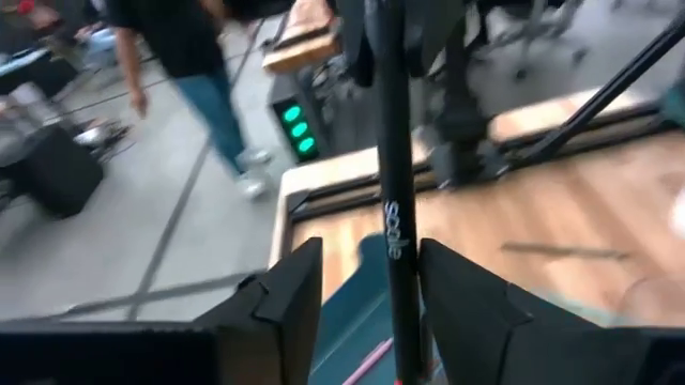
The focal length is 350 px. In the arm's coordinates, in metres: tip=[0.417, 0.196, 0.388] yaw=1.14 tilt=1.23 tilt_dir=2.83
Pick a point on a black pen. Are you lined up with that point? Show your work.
Black pen: pixel (395, 203)
Going straight down, the gripper lands: below the image
Gap right in the image ≈ 0.010 m
Gap up in the image ≈ 0.002 m
Image right, in the arm's axes = (cos(yaw), sin(yaw)) = (cos(1.14), sin(1.14)) = (0.418, 0.909)
Image up, in the arm's axes = (-sin(yaw), cos(yaw)) = (-0.909, 0.418)
Move = gap right * image right + gap up * image up = 0.010 * (0.418, 0.909) + 0.002 * (-0.909, 0.418) = (0.002, 0.010) m
New position = tip + move = (0.417, 0.196) + (0.002, 0.010) = (0.419, 0.206) m
Distance to move = sqrt(0.002^2 + 0.010^2) = 0.010 m
Lined up (within 0.02 m)? 0.010 < 0.02, so yes
